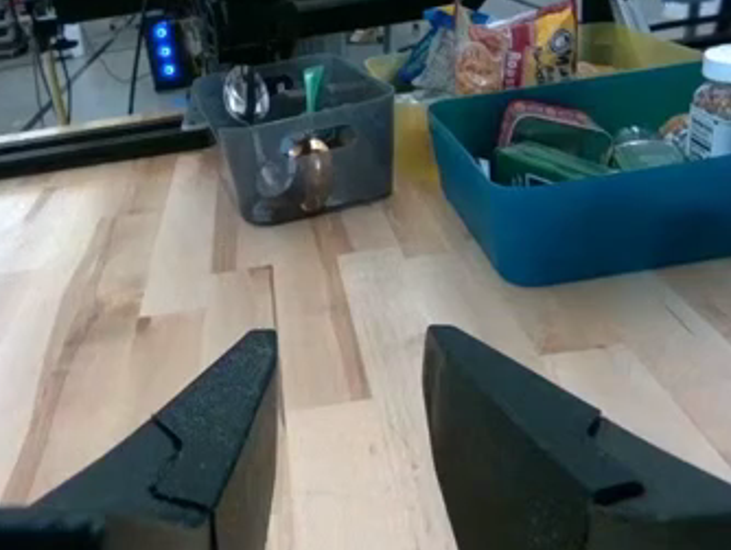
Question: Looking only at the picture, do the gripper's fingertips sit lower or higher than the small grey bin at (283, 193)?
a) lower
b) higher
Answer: a

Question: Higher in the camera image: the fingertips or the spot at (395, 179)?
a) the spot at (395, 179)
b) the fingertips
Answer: a

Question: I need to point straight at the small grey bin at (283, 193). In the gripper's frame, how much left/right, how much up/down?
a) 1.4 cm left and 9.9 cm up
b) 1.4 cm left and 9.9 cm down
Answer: b

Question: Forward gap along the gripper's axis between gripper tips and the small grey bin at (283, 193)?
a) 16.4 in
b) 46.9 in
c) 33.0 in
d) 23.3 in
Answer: a

